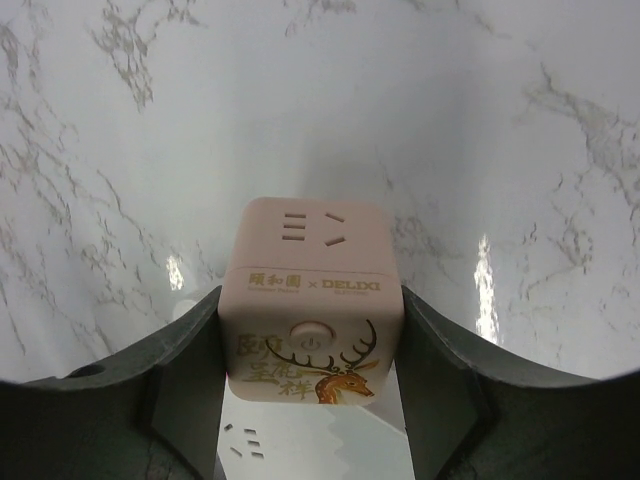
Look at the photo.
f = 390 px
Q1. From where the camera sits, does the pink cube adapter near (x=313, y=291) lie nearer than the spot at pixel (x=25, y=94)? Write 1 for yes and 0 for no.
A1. 1

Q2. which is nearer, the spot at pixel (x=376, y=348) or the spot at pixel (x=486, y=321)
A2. The spot at pixel (x=376, y=348)

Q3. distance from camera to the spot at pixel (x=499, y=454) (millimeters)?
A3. Around 64 mm

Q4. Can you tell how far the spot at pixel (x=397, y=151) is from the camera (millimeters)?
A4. Around 173 mm

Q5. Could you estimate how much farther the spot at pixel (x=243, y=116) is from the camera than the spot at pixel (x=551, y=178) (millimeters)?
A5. Around 31 mm

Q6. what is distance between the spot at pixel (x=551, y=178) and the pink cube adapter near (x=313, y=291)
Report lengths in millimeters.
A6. Around 114 mm

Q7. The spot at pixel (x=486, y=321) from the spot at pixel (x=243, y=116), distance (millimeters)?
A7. Around 150 mm

